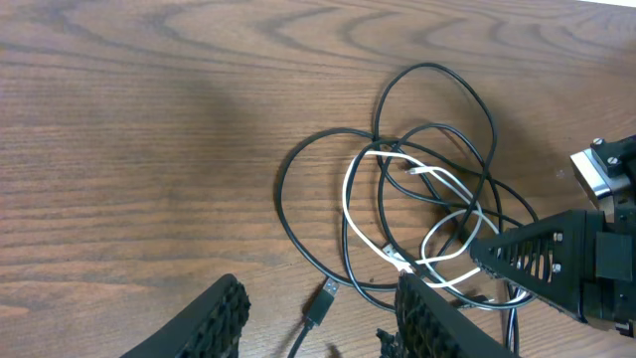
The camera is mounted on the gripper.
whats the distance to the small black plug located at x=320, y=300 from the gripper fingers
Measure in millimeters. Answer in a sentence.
Distance is 186 mm.
